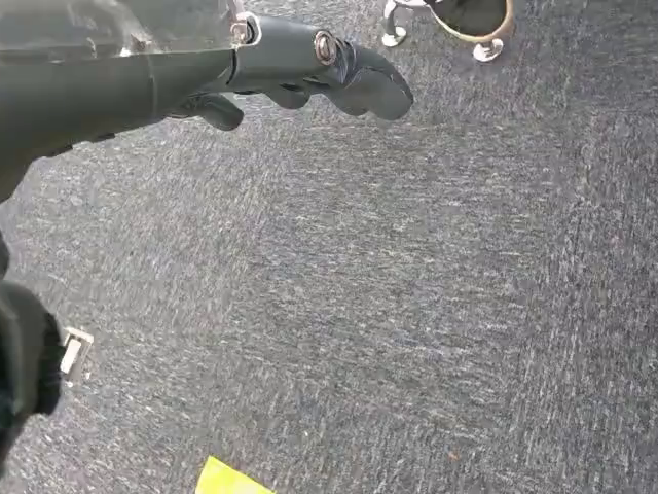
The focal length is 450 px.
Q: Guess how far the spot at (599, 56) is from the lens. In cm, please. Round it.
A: 67 centimetres
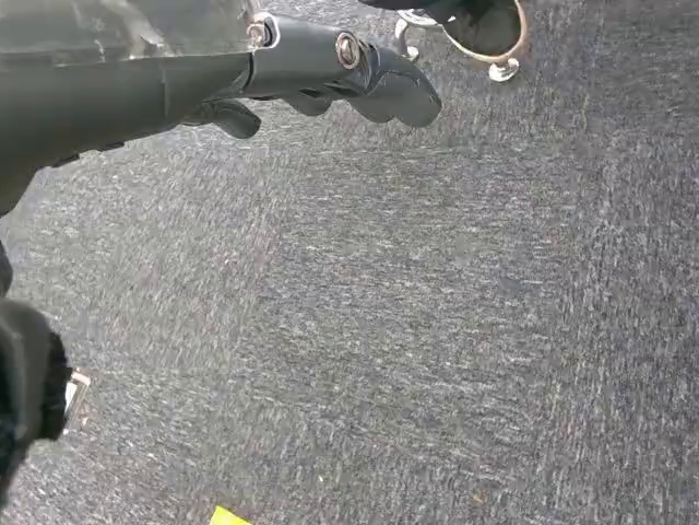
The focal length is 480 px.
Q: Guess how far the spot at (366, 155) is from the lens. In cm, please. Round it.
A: 85 centimetres
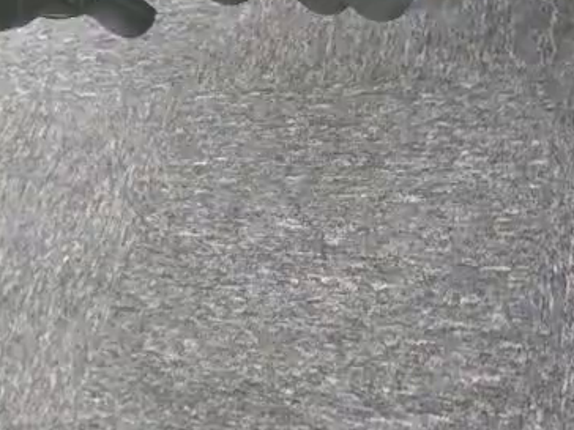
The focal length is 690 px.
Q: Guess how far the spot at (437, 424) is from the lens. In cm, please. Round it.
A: 60 centimetres
